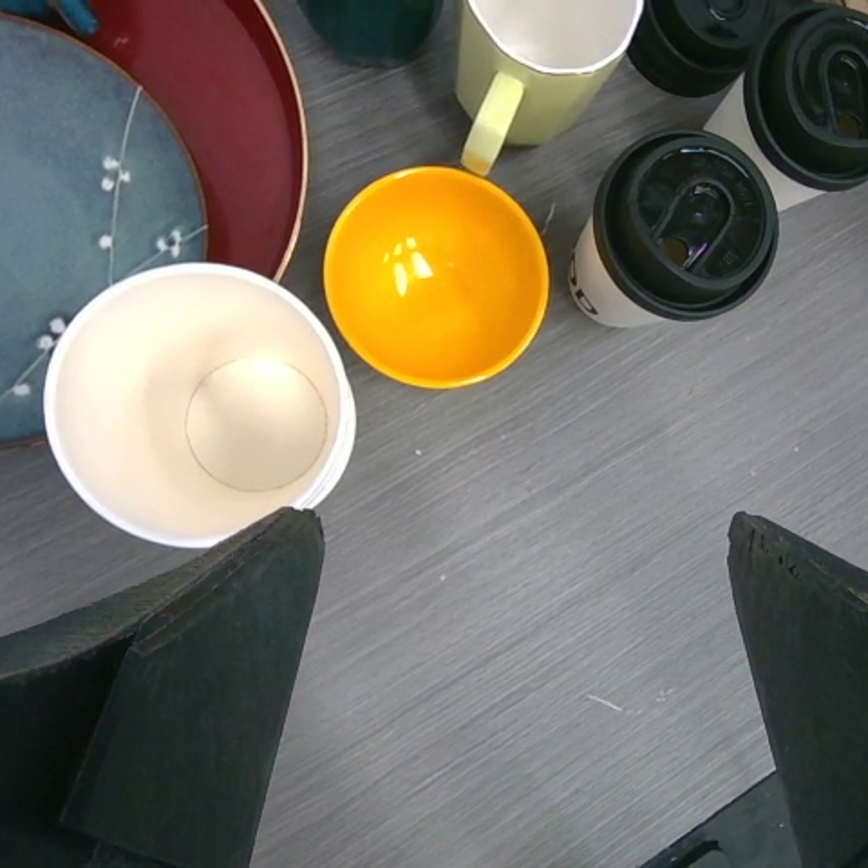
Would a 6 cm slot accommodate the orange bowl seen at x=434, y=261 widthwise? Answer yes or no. no
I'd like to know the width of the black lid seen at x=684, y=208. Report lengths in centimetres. approximately 8.3 cm
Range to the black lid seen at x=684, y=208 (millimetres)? approximately 317 mm
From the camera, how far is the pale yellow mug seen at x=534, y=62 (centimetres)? approximately 31.7 cm
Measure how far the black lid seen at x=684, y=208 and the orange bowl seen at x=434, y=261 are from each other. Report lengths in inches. approximately 5.6 in
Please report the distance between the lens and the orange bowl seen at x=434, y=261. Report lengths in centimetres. approximately 39.1 cm
